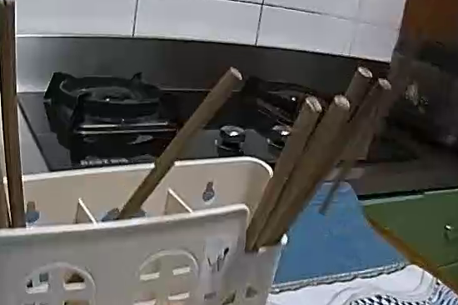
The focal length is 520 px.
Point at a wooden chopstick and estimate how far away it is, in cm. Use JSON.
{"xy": [217, 95], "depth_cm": 23.2}
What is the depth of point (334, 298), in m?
0.460
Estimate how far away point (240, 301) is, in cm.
33.4
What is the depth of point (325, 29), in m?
1.293
